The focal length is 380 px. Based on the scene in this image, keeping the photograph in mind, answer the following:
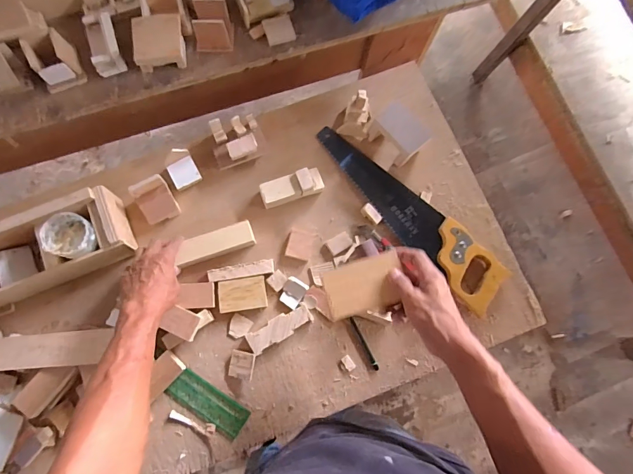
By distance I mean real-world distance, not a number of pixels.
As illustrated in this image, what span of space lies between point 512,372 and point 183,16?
4.495 feet

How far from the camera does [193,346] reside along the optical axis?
0.602 metres

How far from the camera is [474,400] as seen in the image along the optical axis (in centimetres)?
43.9

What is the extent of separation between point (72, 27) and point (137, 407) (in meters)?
0.733

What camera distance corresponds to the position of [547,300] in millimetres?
1455

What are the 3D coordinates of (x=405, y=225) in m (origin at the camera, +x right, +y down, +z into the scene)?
(0.148, -0.018, 0.668)

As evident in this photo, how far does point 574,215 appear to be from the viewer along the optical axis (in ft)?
5.038

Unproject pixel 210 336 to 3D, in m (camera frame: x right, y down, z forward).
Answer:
(-0.175, 0.163, 0.609)

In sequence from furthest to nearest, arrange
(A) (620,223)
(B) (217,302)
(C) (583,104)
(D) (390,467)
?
(C) (583,104) → (A) (620,223) → (B) (217,302) → (D) (390,467)

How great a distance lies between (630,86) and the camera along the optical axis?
1656mm

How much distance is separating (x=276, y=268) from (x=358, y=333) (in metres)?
0.174

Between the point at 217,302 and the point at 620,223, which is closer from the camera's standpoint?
the point at 217,302

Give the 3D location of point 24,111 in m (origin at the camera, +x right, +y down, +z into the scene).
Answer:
(-0.507, -0.217, 0.632)

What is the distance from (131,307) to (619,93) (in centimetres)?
201.7

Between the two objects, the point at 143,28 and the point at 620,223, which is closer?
the point at 143,28

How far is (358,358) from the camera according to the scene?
2.043ft

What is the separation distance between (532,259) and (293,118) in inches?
45.90

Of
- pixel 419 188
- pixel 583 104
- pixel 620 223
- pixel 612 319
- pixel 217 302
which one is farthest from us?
pixel 583 104

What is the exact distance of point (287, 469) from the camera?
40.0 cm

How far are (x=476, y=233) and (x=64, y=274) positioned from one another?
68.2 centimetres

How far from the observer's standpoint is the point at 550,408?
132.2 cm

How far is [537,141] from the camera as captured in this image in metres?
1.556

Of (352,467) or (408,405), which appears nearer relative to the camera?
(352,467)
